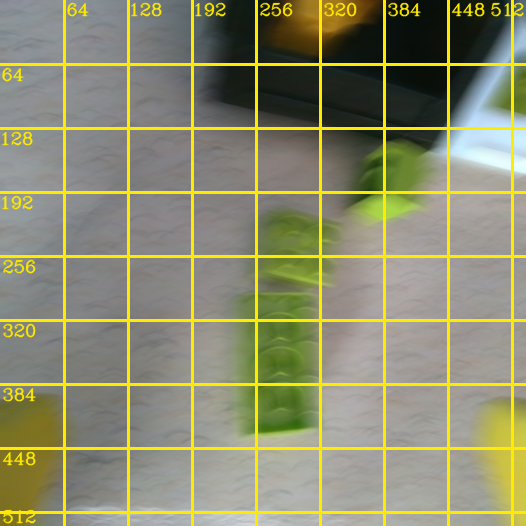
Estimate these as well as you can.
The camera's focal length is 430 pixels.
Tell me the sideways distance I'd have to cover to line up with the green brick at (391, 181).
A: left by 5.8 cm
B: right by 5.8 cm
B
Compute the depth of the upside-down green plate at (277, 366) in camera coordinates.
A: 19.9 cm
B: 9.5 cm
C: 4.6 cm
A
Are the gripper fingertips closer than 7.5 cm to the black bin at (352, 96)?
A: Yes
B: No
B
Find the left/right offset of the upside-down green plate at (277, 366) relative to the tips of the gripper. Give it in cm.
Right by 0.3 cm
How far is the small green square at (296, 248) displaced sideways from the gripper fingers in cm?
Right by 1.2 cm
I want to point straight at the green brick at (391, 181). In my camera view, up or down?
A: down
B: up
B
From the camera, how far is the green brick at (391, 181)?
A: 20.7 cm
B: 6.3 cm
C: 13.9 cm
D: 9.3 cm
A
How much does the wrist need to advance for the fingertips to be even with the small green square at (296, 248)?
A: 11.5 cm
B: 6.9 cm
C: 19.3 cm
A
